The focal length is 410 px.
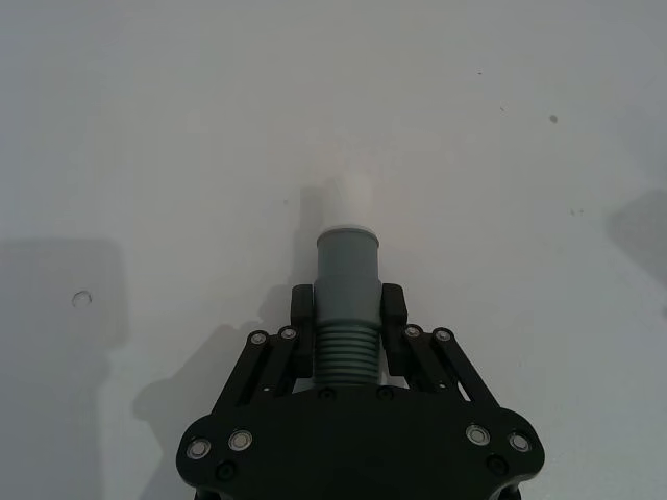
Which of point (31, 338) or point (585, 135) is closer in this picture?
point (31, 338)

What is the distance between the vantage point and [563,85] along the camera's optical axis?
0.779 ft

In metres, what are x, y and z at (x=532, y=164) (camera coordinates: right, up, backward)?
(0.102, 0.045, -0.208)

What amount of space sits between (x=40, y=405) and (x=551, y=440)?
179mm

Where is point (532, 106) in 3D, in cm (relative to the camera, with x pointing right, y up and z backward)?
(11.0, 8.0, -22.5)

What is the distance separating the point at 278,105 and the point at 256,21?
0.182ft

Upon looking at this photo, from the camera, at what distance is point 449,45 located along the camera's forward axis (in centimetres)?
23.2

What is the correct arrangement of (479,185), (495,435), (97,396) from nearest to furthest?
1. (495,435)
2. (97,396)
3. (479,185)

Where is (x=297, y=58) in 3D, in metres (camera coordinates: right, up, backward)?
(-0.018, 0.098, -0.206)

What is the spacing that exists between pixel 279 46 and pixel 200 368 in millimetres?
160

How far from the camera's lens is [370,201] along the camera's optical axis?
181 mm

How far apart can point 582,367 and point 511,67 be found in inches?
6.63

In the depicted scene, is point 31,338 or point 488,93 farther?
point 488,93

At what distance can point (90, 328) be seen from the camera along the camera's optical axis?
0.14 metres

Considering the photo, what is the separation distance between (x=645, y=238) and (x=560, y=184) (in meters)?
0.05

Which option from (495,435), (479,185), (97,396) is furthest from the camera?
(479,185)

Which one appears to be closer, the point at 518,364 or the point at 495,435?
the point at 495,435

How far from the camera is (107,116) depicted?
176 millimetres

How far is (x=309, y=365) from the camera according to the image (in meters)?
0.13

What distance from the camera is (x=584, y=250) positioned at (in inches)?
7.58

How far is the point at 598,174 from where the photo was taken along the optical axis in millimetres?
214

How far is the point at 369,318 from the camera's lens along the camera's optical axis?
0.14 meters

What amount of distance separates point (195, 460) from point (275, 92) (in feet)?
0.54
